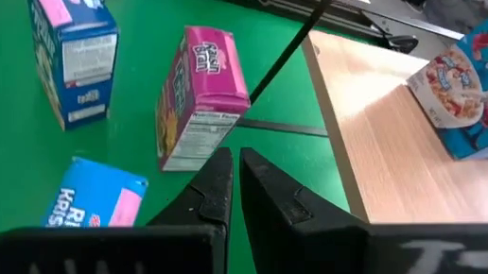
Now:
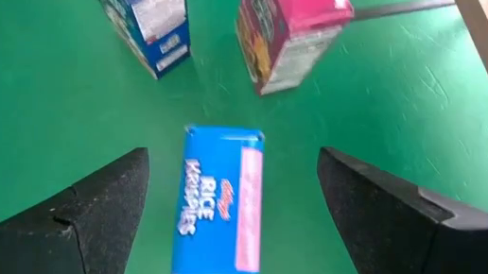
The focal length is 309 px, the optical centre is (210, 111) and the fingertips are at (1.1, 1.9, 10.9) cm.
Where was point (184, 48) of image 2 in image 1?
[102, 108]
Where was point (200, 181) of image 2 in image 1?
[69, 210]
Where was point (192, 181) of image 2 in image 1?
[60, 208]
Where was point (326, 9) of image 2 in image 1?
[228, 94]
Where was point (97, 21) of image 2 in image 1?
[25, 64]
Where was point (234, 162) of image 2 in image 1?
[110, 199]
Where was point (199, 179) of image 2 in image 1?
[67, 208]
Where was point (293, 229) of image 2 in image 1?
out of view
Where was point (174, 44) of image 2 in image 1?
[92, 99]
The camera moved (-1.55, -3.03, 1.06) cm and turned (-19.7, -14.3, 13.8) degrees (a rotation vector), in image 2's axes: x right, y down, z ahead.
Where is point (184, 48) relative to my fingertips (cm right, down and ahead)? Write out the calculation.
In image 1: (102, 108)
Lens distortion: small
With the camera's turn undone = (102, 108) rotated by (19.7, 14.3, -13.8) degrees = (169, 18)
Parallax in y = 18 − 48 = -30 px
Pixels from centre = 18 − 111 = -93 px
Depth = (focal length × move down − pixels from centre × move ahead) / parallax = (309 × (-3.03) − (-93) × 1.06) / (-30) = (-936.27 − (-98.58)) / (-30) = -837.69 / (-30) = 27.9 cm
Right of the camera = (x − centre x) × depth / focal length = (184 − 210) × 27.9 / 309 = -2.3 cm
Down from the camera = (y − centre y) × depth / focal length = (48 − 111) × 27.9 / 309 = -5.7 cm
Offset = (right, down, depth) − fingertips = (-2.3, -5.7, 27.9) − (1.1, 1.9, 10.9) = (-3.4, -7.6, 17.0) cm
Between the fingers? no
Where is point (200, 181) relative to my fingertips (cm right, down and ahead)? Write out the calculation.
In image 1: (69, 210)
Lens distortion: small
With the camera's turn undone = (69, 210) rotated by (19.7, 14.3, -13.8) degrees = (171, 116)
Parallax in y = 116 − 181 = -65 px
Pixels from centre = 116 − 111 = 5 px
Depth = (focal length × move down − pixels from centre × move ahead) / parallax = (309 × (-3.03) − 5 × 1.06) / (-65) = (-936.27 − 5.3) / (-65) = -941.57 / (-65) = 14.5 cm
Right of the camera = (x − centre x) × depth / focal length = (200 − 210) × 14.5 / 309 = -0.5 cm
Down from the camera = (y − centre y) × depth / focal length = (181 − 111) × 14.5 / 309 = 3.3 cm
Offset = (right, down, depth) − fingertips = (-0.5, 3.3, 14.5) − (1.1, 1.9, 10.9) = (-1.6, 1.4, 3.6) cm
Between the fingers? no
